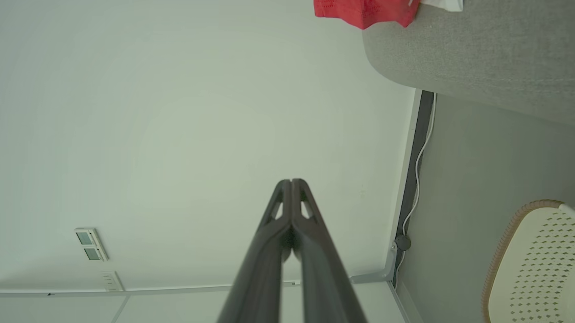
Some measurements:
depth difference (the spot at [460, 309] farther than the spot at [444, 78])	42.8 centimetres
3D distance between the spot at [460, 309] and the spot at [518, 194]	39.7 centimetres
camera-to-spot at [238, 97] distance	75.7 centimetres
